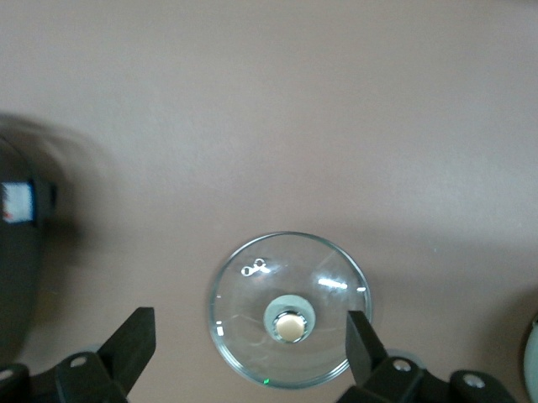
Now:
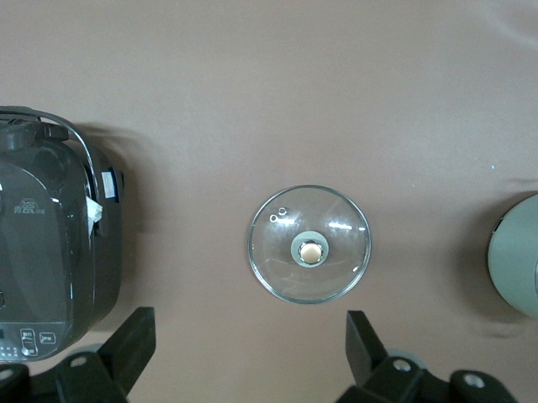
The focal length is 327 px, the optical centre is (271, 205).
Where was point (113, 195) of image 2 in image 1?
[27, 216]
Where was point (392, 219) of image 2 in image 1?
[403, 289]
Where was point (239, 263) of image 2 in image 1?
[196, 322]
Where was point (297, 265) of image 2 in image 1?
[270, 337]
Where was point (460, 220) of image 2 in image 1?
[490, 301]
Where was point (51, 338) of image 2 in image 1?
out of view
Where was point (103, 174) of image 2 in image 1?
[12, 186]
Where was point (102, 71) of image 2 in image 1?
[47, 50]
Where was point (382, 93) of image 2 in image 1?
[408, 125]
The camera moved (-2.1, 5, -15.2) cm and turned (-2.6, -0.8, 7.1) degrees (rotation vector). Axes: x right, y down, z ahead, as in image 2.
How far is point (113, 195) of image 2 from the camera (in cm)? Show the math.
Same point in image 1: (27, 216)
Lens distortion: small
With the camera's turn undone = (27, 216) rotated by (2.6, 0.8, -7.1) degrees = (37, 231)
Disparity in x = 37 - 113 = -76 px
Pixels from centre = 37 - 271 = -234 px
Depth = (focal length × move right - pixels from centre × move ahead) / disparity = (327 × (-2.1) - (-234) × (-15.2)) / (-76) = (-686.7 - 3556.8) / (-76) = -4243.5 / (-76) = 55.8 cm
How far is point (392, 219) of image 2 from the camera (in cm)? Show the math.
Same point in image 1: (403, 289)
Lens distortion: small
With the camera's turn undone = (403, 289) rotated by (2.6, 0.8, -7.1) degrees = (416, 257)
Disparity in y = 257 - 219 = 38 px
Pixels from centre = 257 - 205 = 52 px
Depth = (focal length × move down - pixels from centre × move ahead) / disparity = (327 × 5 - 52 × (-15.2)) / 38 = (1635 - (-790.4)) / 38 = 2425.4 / 38 = 63.8 cm
